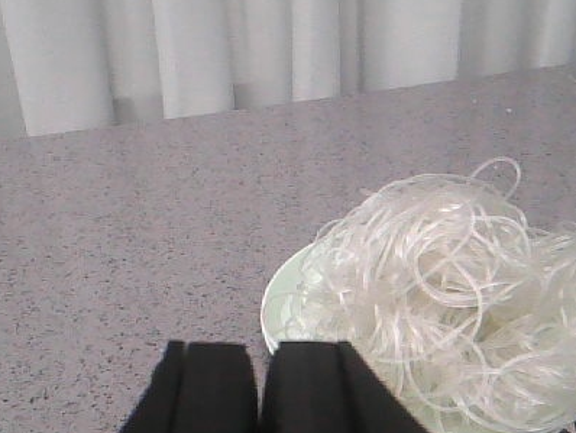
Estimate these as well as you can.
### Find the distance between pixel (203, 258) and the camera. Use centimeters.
About 46.9 centimeters

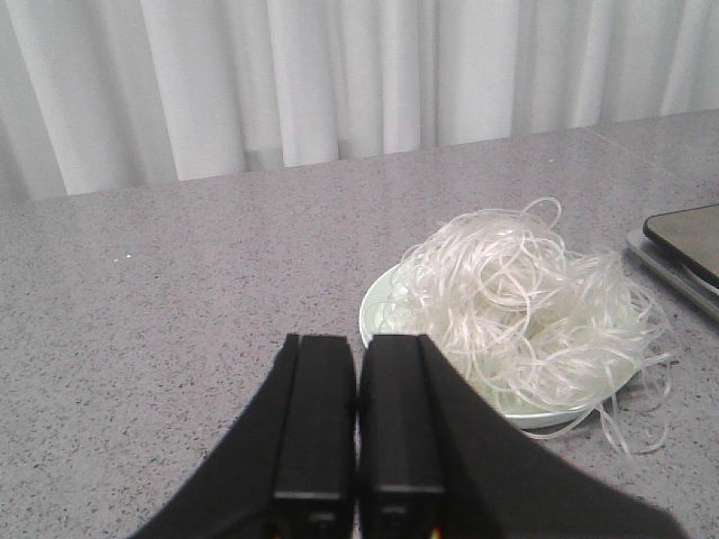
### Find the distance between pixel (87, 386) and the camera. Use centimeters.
About 37.2 centimeters

